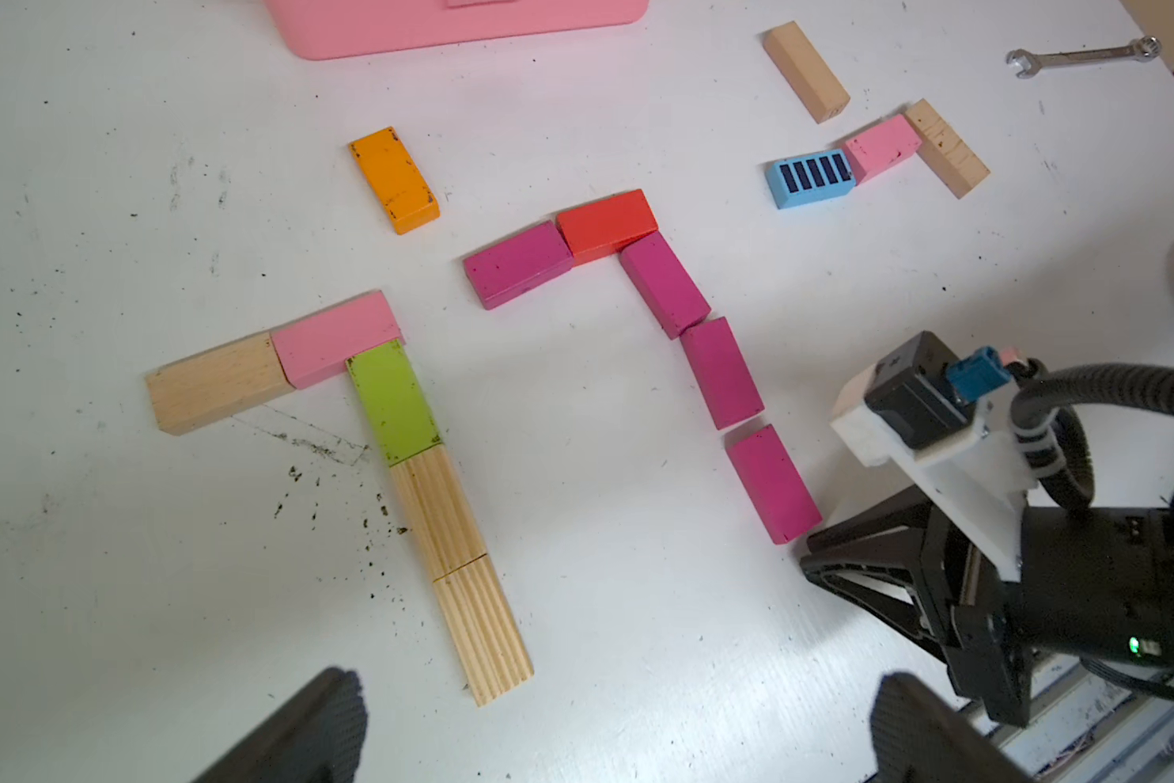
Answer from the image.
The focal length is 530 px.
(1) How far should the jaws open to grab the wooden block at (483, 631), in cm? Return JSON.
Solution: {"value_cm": 2.9}
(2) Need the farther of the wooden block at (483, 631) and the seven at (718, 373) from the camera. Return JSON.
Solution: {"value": "seven"}
